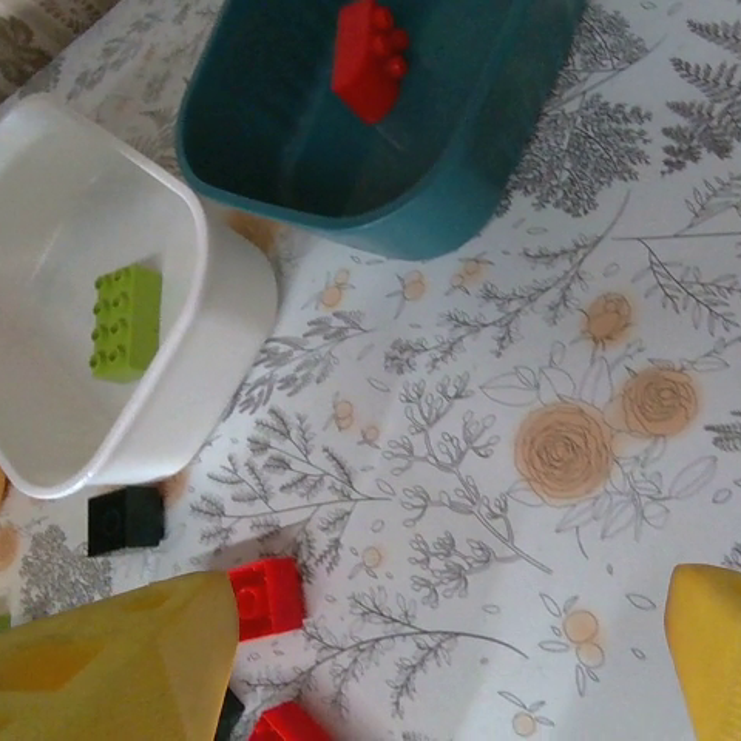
direction to move the red plastic lego brick at (369,62) to reach the white container at (57,204), left or right: left
Sliding the white container at (57,204) over to the red plastic lego brick at (369,62) would move it in the image in this vertical direction: up.
